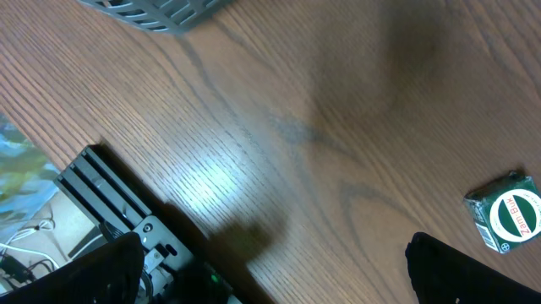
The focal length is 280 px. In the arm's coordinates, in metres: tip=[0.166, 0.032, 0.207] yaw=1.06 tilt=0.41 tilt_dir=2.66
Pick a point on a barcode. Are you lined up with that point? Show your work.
Barcode: pixel (483, 230)
Spot straight below the gripper: (274, 171)
Gap right in the picture: about 0.230 m
Gap up in the picture: about -0.060 m
Picture right, in the arm's axes = (cos(yaw), sin(yaw)) = (cos(1.06), sin(1.06)) = (0.489, 0.872)
Picture up, in the arm's axes = (-sin(yaw), cos(yaw)) = (-0.872, 0.489)
Move = gap right * picture right + gap up * picture up = 0.230 * (0.489, 0.872) + (-0.060) * (-0.872, 0.489) = (0.165, 0.171) m
Target = tip + move = (0.166, 0.032) + (0.165, 0.171) = (0.331, 0.203) m
Distance to move = sqrt(0.165^2 + 0.171^2) = 0.238 m
Lined up (within 0.02 m)? 0.238 >= 0.02, so no
